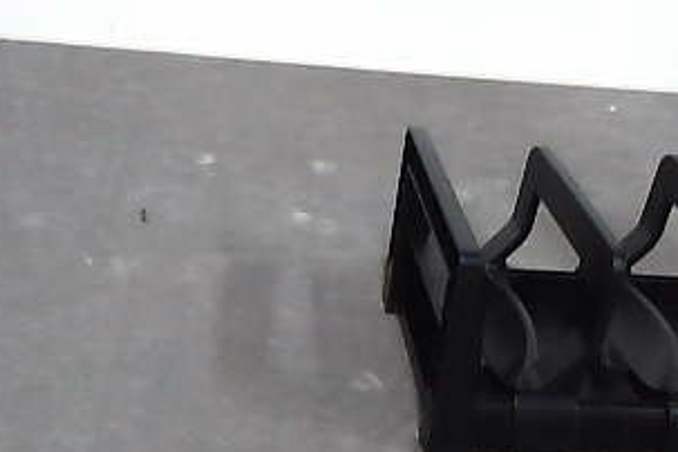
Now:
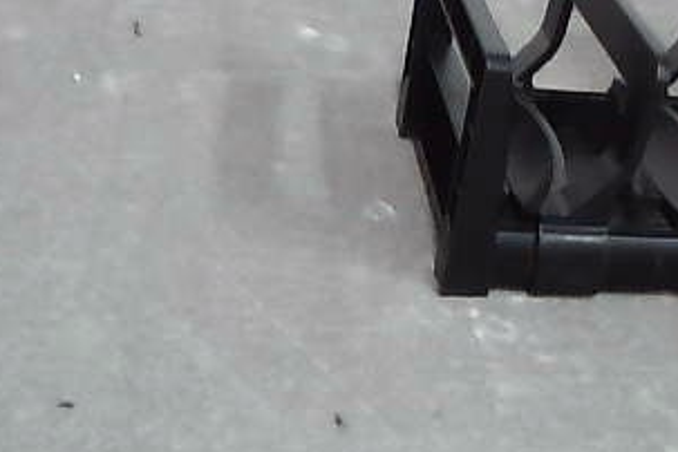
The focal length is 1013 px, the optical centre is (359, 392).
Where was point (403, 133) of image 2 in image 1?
[389, 308]
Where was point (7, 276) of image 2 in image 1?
[21, 450]
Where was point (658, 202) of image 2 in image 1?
[625, 373]
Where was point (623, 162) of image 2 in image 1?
[588, 338]
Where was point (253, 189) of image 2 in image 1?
[251, 363]
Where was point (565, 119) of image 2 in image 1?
[534, 300]
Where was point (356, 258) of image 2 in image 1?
[346, 428]
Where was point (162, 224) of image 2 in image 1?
[165, 398]
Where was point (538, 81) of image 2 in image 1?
[512, 262]
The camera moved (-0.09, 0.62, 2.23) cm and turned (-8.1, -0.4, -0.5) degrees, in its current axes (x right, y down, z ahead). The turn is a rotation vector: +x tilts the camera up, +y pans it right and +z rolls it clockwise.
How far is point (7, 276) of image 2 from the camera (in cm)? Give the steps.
Same point in image 1: (21, 450)
Lens distortion: small
With the camera's turn undone = (21, 450) rotated by (8.1, 0.4, 0.5) degrees = (28, 304)
Shift in y = 304 - 276 = 28 px
Pixels from centre = 304 - 392 = -88 px
Depth = (focal length · move down - pixels from centre · move ahead) / shift = (1013 · 0.62 - (-88) · 2.23) / 28 = (628.06 - (-196.24)) / 28 = 824.3 / 28 = 29.4 cm
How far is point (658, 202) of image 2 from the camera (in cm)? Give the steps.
Same point in image 1: (625, 373)
Lens distortion: small
With the camera's turn undone = (625, 373) rotated by (8.1, 0.4, 0.5) degrees = (637, 231)
Shift in y = 231 - 202 = 29 px
Pixels from centre = 231 - 392 = -161 px
Depth = (focal length · move down - pixels from centre · move ahead) / shift = (1013 · 0.62 - (-161) · 2.23) / 29 = (628.06 - (-359.03)) / 29 = 987.09 / 29 = 34.0 cm
